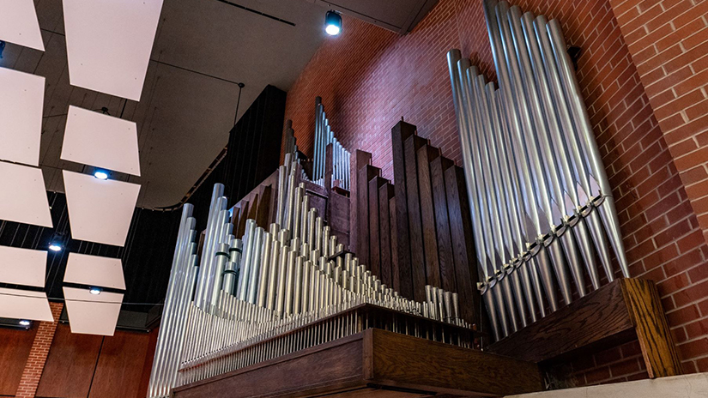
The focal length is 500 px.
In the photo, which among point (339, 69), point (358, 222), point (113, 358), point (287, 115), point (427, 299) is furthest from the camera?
point (113, 358)

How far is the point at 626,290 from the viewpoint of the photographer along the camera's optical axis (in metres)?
2.14

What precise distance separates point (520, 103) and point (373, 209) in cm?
154

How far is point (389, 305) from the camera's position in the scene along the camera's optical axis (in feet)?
9.27

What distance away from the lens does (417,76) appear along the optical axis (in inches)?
200

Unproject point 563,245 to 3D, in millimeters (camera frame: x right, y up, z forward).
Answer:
(1022, -228, 2449)

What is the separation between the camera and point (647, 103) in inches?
94.4

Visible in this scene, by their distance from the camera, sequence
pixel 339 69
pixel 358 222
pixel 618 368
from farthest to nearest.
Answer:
pixel 339 69
pixel 358 222
pixel 618 368

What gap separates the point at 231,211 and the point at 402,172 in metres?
2.36

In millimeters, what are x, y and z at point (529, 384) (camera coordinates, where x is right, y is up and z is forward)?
(911, -967, 2611)

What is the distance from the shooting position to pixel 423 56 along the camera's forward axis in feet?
16.9

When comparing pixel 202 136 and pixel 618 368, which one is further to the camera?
pixel 202 136

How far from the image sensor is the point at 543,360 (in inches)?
102

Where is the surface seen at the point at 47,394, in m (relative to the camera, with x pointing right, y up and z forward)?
(-6.09, -3.90, 9.98)

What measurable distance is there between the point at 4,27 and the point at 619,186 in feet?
15.9

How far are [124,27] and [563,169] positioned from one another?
391 centimetres

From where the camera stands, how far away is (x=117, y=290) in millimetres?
10664

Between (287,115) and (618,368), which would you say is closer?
(618,368)

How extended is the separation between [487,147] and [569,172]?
2.63ft

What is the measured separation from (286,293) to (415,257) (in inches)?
36.6

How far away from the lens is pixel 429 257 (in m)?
3.42

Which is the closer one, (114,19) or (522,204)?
(522,204)

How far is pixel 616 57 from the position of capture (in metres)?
2.64
